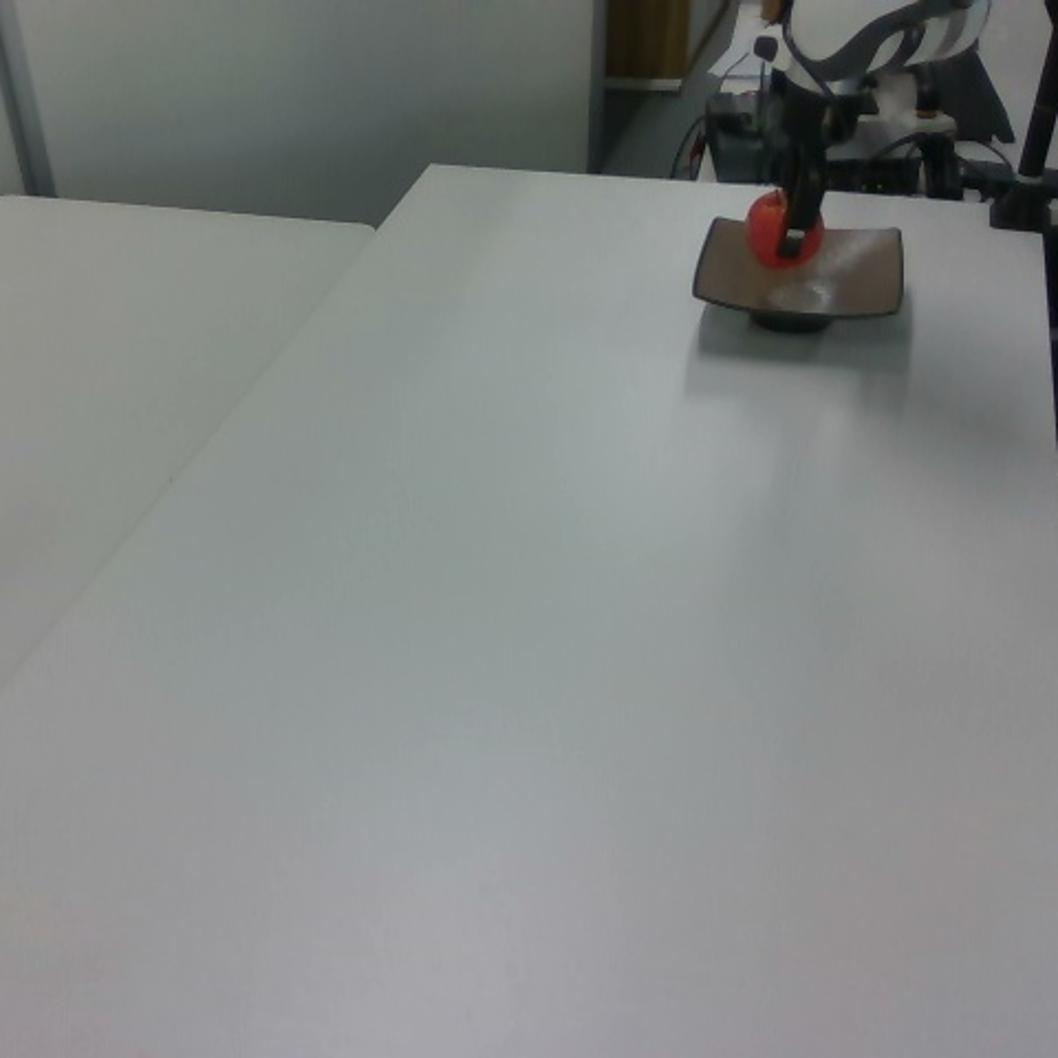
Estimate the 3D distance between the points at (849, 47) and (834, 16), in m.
0.029
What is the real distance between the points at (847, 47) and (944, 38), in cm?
10.2
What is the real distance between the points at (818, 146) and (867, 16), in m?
0.227
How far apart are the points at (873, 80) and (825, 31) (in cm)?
16.9
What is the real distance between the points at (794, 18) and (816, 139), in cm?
18.5
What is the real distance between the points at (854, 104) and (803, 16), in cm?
18.2
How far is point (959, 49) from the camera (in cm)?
119.9
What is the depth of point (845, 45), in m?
1.143
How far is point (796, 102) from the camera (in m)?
1.329
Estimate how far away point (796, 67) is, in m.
1.308
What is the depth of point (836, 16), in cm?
113.8
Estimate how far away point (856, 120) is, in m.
1.331
